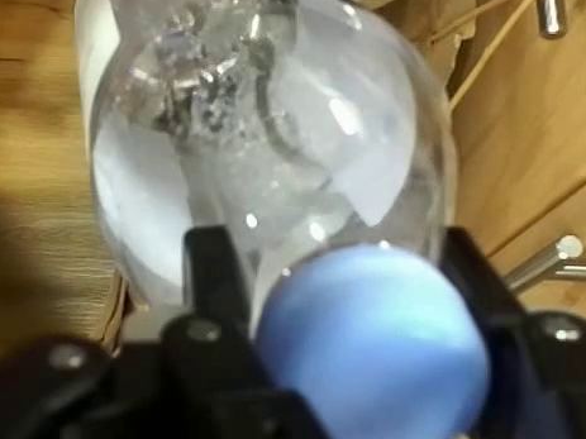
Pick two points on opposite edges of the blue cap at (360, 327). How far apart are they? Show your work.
Physical size: about 3.4 cm
Edges: (305, 264), (455, 438)
Size in pixels = sqrt((455 - 305)^2 + (438 - 264)^2) = 230 px
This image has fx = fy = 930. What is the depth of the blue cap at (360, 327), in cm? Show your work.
Distance = focal length * physical size / size in pixels = 930 * 3.4 / 230 = 13.7 cm
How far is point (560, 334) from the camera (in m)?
0.128
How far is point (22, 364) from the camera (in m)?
0.120
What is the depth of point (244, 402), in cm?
10.2
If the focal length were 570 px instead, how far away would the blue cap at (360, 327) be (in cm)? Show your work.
Distance = focal length * physical size / size in pixels = 570 * 3.4 / 230 = 8.4 cm
